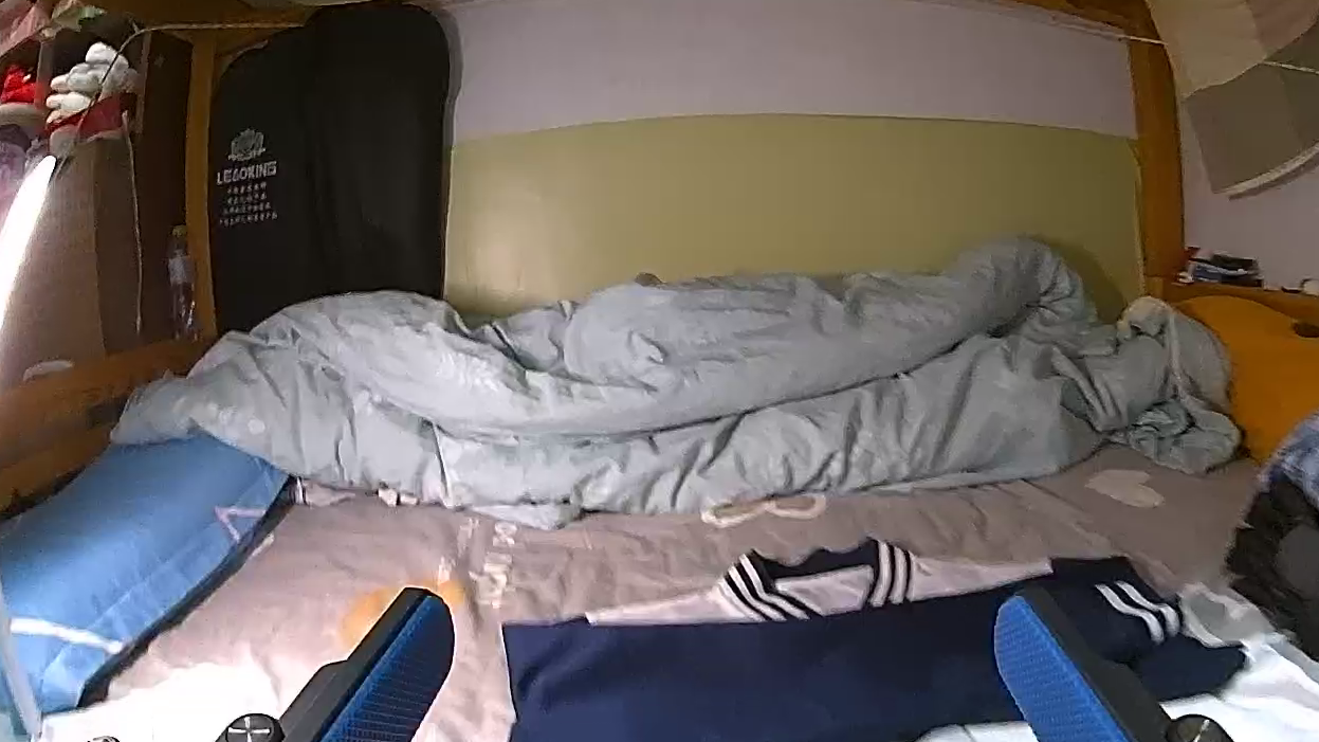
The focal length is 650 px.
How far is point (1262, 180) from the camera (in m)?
0.857
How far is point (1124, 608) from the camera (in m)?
0.456
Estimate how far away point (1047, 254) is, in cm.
108.4
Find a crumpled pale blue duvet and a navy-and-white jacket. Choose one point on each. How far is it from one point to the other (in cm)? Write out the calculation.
Crumpled pale blue duvet: pixel (621, 387), depth ≈ 78.5 cm
Navy-and-white jacket: pixel (782, 694), depth ≈ 43.2 cm
Gap across the image ≈ 28.2 cm
Depth gap = 78.5 - 43.2 = 35.3 cm
Total distance = sqrt(gap across the image^2 + depth gap^2) = sqrt(28.2^2 + 35.3^2) = 45.2 cm
